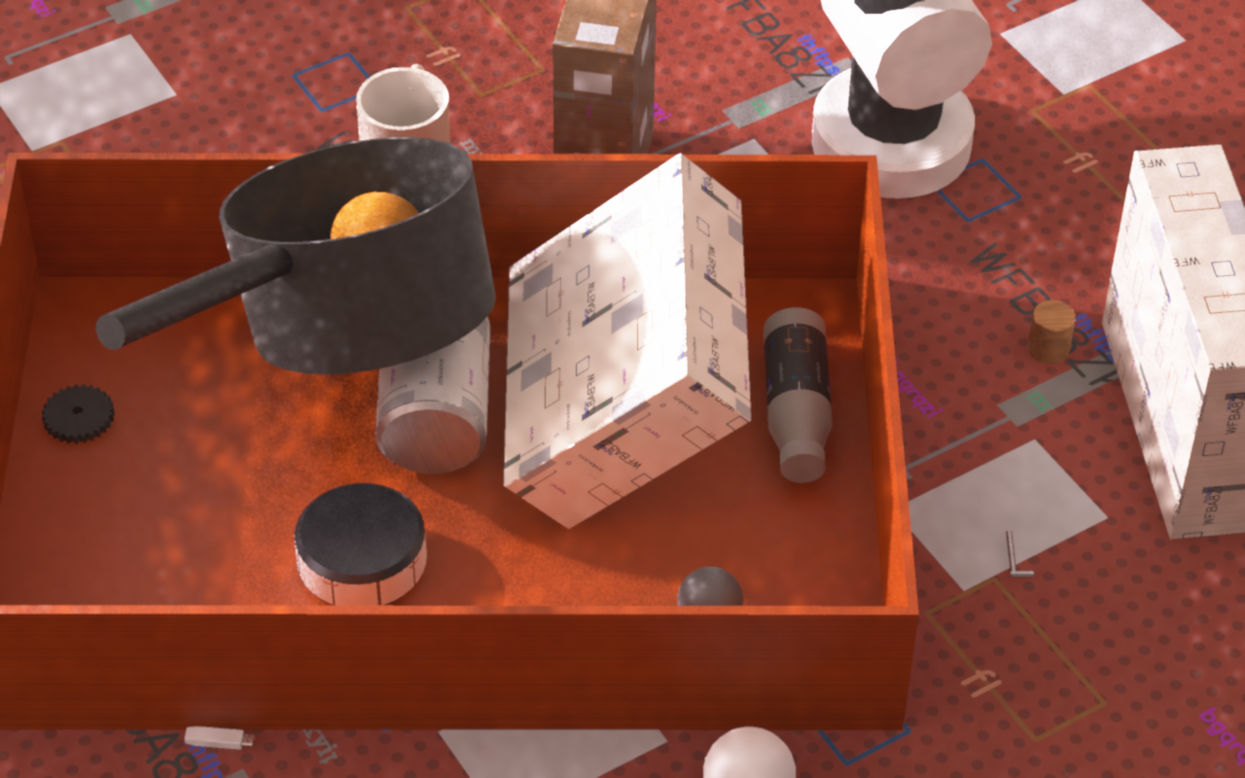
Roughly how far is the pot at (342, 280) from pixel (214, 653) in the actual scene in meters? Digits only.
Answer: 0.25
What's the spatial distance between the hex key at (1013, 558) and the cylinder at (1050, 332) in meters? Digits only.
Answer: 0.18
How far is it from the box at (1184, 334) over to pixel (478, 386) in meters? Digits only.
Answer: 0.47
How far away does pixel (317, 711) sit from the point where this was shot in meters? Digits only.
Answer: 1.85
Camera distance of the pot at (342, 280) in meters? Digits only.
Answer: 1.89
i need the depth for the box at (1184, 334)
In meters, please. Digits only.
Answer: 1.90
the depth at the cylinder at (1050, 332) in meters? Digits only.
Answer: 2.06
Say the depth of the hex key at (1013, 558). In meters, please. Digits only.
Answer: 1.96
